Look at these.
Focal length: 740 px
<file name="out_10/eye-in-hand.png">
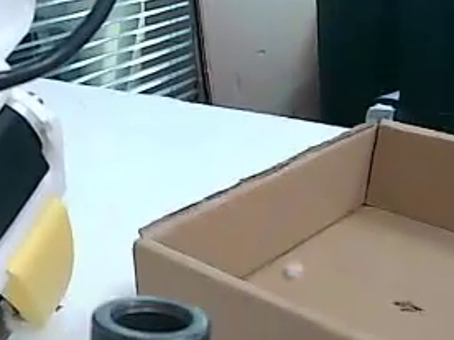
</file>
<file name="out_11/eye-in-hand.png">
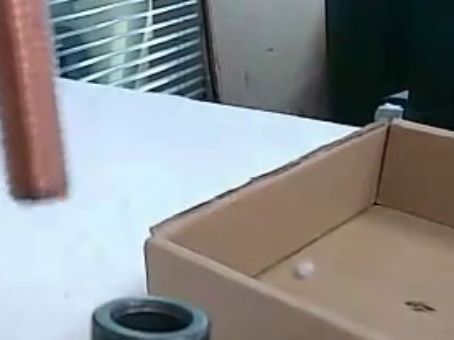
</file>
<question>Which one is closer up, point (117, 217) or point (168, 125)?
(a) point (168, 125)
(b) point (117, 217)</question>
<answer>b</answer>
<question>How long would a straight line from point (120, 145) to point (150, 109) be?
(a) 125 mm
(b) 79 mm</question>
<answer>b</answer>
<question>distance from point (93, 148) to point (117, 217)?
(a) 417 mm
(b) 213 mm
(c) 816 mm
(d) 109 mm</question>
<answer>d</answer>
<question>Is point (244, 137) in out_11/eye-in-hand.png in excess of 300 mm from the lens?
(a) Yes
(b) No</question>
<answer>a</answer>
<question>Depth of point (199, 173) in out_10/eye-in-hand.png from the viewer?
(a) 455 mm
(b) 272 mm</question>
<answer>a</answer>
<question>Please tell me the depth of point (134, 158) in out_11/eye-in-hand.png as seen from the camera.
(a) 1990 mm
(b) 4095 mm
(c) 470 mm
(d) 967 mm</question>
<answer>c</answer>
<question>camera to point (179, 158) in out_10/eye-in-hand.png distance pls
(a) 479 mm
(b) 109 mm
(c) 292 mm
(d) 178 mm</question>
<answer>a</answer>
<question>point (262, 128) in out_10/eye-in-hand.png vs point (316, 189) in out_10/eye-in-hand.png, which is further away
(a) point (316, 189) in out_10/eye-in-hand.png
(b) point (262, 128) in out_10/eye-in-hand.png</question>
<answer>b</answer>
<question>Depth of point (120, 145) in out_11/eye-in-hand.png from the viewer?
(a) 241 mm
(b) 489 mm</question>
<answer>b</answer>
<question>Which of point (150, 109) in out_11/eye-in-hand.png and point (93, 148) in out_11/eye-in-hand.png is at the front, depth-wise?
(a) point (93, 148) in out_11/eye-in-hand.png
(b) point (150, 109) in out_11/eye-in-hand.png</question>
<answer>a</answer>
